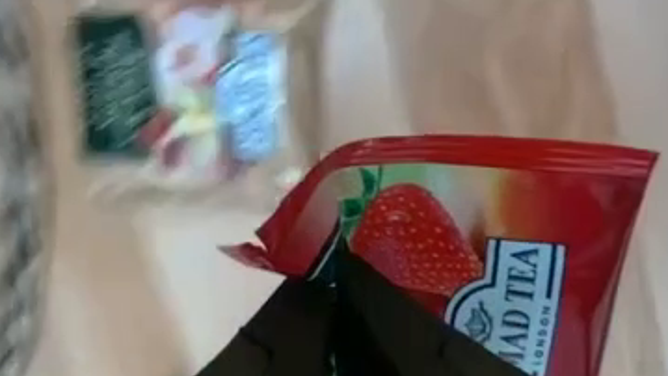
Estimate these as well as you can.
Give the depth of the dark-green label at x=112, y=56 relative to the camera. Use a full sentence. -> Seen from the camera, the dark-green label at x=112, y=56 lies at a depth of 172 millimetres.
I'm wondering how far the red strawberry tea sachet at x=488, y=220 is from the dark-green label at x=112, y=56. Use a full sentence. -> From the dark-green label at x=112, y=56 to the red strawberry tea sachet at x=488, y=220 it is 117 millimetres.
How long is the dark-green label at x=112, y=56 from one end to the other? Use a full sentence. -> The overall length of the dark-green label at x=112, y=56 works out to 40 millimetres.
